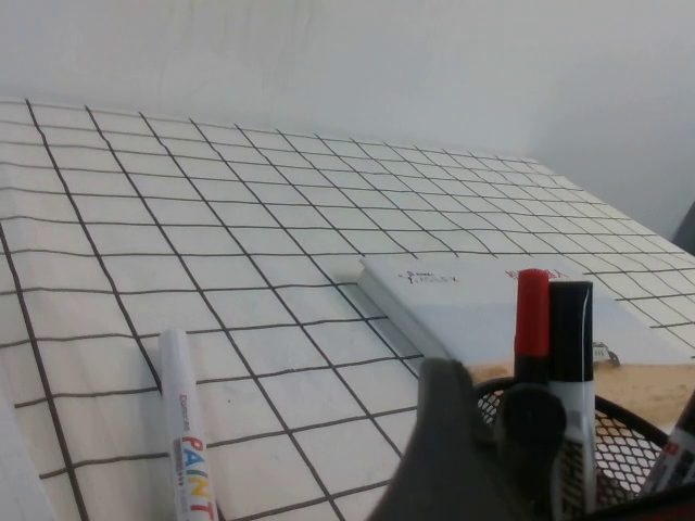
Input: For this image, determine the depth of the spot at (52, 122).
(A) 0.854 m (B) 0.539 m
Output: B
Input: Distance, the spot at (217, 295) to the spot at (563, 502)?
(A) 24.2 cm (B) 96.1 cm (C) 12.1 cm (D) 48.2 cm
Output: A
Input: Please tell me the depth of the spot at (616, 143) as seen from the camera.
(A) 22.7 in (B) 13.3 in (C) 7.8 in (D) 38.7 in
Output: D
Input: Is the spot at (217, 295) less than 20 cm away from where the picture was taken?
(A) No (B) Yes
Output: A
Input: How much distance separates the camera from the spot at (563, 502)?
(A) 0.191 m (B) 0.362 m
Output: A
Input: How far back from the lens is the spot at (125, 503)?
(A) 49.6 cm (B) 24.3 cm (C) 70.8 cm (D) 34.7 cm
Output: B
